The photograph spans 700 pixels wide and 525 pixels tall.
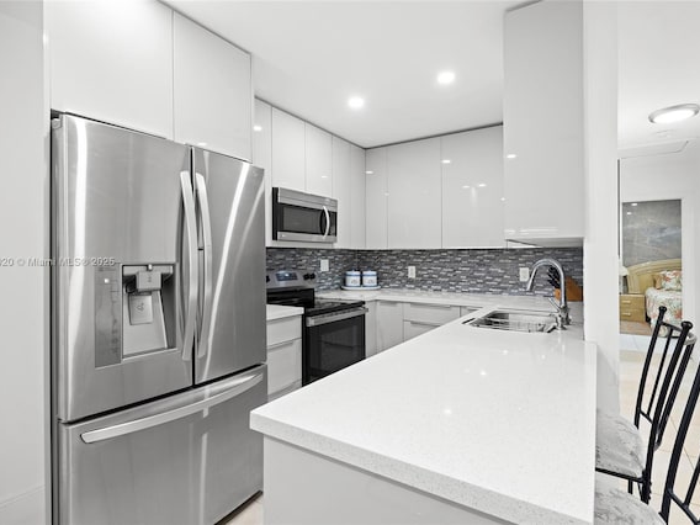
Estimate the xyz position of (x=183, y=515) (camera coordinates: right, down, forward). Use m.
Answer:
(-0.71, 1.08, 1.68)

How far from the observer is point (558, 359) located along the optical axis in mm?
1400

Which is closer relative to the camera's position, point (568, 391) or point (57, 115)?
point (568, 391)

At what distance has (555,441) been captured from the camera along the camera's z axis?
0.80m

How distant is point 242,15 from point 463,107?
1766 mm

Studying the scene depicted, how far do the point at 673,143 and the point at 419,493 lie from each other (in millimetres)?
5109

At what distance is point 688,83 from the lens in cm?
276

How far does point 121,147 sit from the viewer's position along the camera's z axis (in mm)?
1470

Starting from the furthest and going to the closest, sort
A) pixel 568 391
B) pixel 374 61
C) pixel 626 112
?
pixel 626 112 > pixel 374 61 > pixel 568 391

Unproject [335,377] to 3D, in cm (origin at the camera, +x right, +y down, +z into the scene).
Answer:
(-4, 36, 122)

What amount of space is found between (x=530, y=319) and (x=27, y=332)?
2.52 metres

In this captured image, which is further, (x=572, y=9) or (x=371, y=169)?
(x=371, y=169)

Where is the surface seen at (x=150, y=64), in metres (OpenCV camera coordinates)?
(-0.87, -0.86, 1.71)

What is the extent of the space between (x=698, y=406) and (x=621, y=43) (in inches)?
121

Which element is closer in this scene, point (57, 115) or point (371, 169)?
point (57, 115)

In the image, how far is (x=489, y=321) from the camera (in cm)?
229

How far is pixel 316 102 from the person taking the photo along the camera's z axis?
290 centimetres

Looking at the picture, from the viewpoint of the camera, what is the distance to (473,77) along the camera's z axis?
2460 mm

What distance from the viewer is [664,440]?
8.92ft

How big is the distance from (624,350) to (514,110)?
16.5 feet

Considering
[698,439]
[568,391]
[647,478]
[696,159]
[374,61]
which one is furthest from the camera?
[696,159]

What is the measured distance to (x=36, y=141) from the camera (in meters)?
1.39

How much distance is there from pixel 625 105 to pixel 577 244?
1.78 meters
